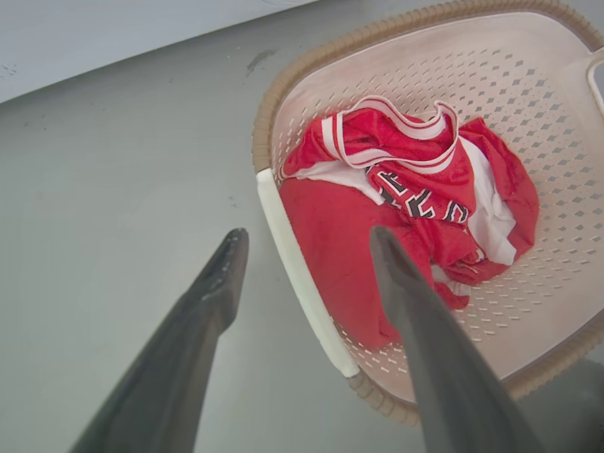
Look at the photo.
The camera is separated from the surface at (113, 17) by twenty-five centimetres.
The camera sees the surface at (62, 389) at a depth of thirty centimetres.
The z-distance from the camera to the surface at (316, 250) is twenty-nine centimetres.
The range from the camera to the surface at (103, 254) is thirty-two centimetres.
